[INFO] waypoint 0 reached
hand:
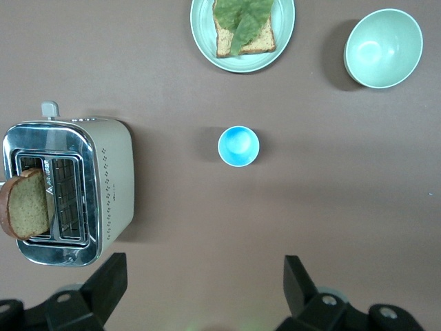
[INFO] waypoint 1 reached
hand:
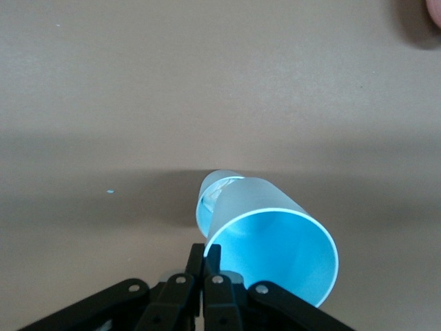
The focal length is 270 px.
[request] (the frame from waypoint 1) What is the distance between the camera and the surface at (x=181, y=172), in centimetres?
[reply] about 34.1 cm
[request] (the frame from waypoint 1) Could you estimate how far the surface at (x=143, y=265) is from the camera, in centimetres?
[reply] about 36.0 cm
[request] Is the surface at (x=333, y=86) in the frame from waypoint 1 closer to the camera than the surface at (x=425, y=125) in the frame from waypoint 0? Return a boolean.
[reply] true
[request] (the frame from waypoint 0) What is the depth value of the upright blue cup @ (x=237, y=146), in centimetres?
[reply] about 57.4 cm
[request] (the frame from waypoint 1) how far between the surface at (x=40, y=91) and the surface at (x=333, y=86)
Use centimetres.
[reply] about 35.5 cm
